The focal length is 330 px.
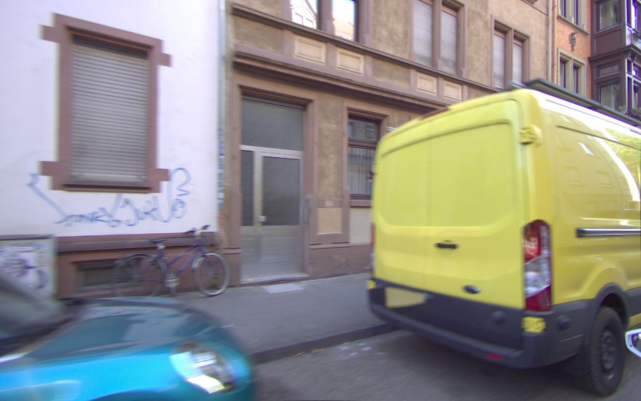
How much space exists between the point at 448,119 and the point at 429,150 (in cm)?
32

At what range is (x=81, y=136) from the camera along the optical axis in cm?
493

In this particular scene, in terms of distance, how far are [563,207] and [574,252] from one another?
0.37m

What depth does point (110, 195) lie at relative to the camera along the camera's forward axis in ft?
16.2

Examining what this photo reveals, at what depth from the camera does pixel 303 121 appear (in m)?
6.74

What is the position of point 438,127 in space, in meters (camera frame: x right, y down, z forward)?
(1.07, -0.67, 3.04)

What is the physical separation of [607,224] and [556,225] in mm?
914

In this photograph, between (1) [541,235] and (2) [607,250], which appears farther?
(2) [607,250]

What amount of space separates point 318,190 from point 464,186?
420 centimetres

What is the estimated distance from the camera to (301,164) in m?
6.86

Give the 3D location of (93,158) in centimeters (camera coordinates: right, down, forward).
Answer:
(-349, -64, 500)

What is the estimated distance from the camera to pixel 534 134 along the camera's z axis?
246 centimetres

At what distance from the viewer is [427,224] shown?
121 inches

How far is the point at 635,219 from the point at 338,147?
15.9 ft

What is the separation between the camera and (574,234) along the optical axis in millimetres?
2625

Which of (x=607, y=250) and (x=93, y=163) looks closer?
(x=607, y=250)

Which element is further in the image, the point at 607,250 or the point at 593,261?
the point at 607,250

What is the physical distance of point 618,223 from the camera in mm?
3035

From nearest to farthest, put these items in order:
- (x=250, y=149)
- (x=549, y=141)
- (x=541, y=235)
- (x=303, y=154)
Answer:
1. (x=541, y=235)
2. (x=549, y=141)
3. (x=250, y=149)
4. (x=303, y=154)

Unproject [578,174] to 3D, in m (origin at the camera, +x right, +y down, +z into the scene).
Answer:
(2.15, -0.23, 2.76)

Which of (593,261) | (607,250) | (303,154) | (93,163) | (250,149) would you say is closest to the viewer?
(593,261)

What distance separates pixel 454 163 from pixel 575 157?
98 cm

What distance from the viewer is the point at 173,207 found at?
212 inches
